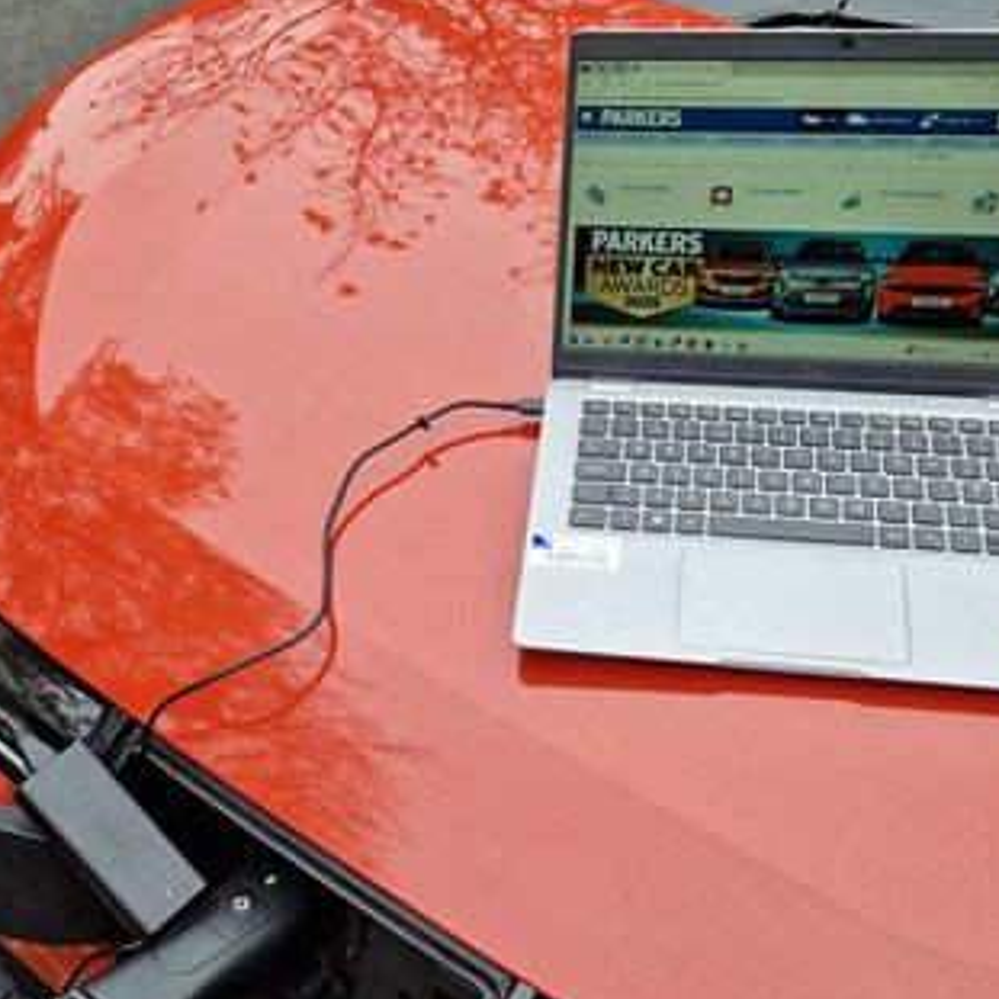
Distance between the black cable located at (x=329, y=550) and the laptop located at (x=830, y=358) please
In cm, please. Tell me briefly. Around 30.9cm, point to point.
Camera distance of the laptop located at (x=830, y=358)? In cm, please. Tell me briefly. About 123.2cm from the camera.
